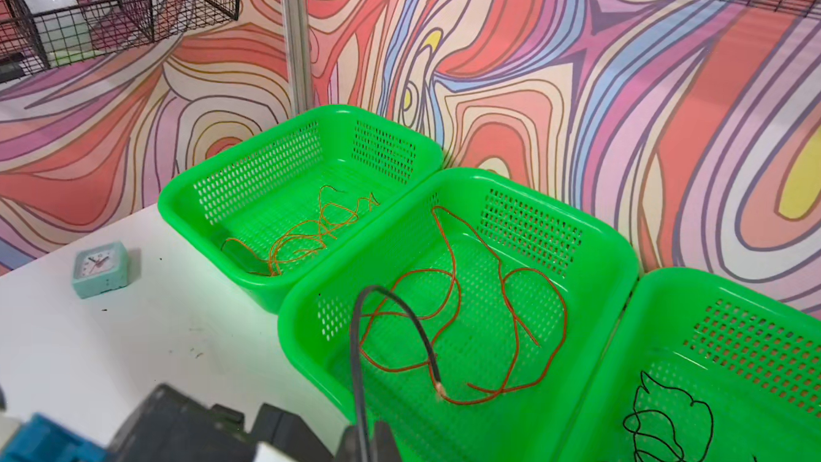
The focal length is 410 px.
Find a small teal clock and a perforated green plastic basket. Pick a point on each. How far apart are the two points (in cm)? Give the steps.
Small teal clock: at (99, 264), depth ~ 55.4 cm
Perforated green plastic basket: at (246, 194), depth ~ 66.4 cm
Gap across the image ~ 19.0 cm
Depth gap = 66.4 - 55.4 = 11.0 cm
Straight-line distance = sqrt(gap across the image**2 + depth gap**2) = sqrt(19.0**2 + 11.0**2) = 22.0 cm
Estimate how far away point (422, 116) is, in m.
0.69
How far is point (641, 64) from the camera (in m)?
0.44
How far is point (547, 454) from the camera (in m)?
0.31
